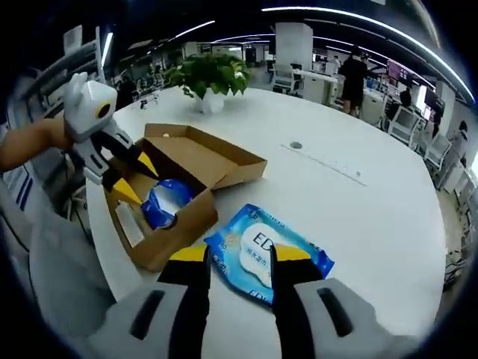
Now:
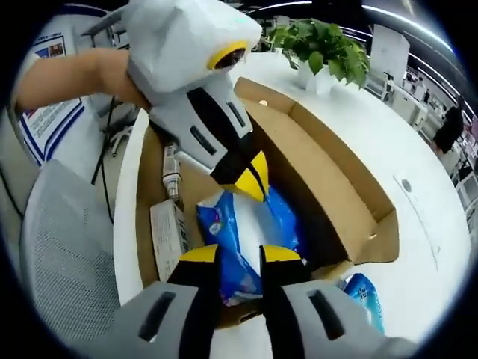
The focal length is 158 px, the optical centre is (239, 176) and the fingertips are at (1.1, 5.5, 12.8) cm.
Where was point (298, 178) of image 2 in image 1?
[179, 167]
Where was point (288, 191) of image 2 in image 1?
[181, 177]
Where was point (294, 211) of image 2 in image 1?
[186, 185]
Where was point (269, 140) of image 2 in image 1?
[165, 155]
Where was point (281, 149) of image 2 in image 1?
[170, 157]
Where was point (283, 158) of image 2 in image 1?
[172, 160]
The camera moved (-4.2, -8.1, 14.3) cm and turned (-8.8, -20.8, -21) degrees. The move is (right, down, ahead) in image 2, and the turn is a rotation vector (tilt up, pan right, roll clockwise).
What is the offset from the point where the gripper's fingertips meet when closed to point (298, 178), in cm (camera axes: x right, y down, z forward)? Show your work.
Match in image 1: (179, 167)
Lens distortion: too large to triangulate
Depth by eye ≈ 13.9 cm
Right of the camera ≈ 5.5 cm
Down from the camera ≈ 0.2 cm
Offset = (right, down, depth) - fingertips = (5.5, 0.2, 13.9) - (1.1, 5.5, 12.8) = (4.4, -5.3, 1.1) cm
Between the fingers? no
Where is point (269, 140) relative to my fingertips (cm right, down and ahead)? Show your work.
Match in image 1: (165, 155)
Lens distortion: too large to triangulate
Depth by eye ≈ 17.4 cm
Right of the camera ≈ 3.4 cm
Down from the camera ≈ -4.1 cm
Offset = (right, down, depth) - fingertips = (3.4, -4.1, 17.4) - (1.1, 5.5, 12.8) = (2.3, -9.6, 4.6) cm
Between the fingers? no
